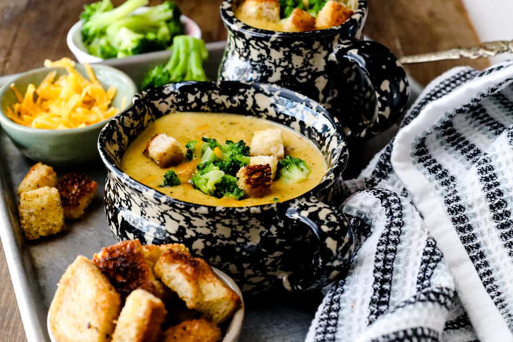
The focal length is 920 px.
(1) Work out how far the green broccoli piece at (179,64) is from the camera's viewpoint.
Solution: Roughly 65.1 centimetres.
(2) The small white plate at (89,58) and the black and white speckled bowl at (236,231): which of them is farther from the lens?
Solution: The small white plate.
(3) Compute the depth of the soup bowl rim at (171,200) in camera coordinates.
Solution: Roughly 44.4 centimetres.
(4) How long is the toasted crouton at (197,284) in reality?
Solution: Roughly 4.2 centimetres.
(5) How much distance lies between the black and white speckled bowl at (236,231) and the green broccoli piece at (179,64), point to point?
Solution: Roughly 22.7 centimetres.
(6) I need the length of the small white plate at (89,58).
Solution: Roughly 10.4 centimetres.
